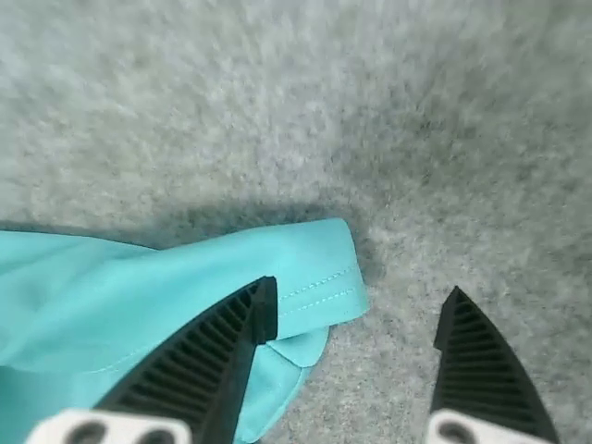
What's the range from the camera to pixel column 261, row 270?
approx. 149 mm

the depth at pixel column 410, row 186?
approx. 163 mm

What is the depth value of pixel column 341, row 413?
approx. 184 mm

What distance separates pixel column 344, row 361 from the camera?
approx. 179 mm

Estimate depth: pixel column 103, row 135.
approx. 167 mm

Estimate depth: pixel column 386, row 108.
approx. 159 mm

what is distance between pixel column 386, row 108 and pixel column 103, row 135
approx. 112 mm

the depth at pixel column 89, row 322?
approx. 169 mm

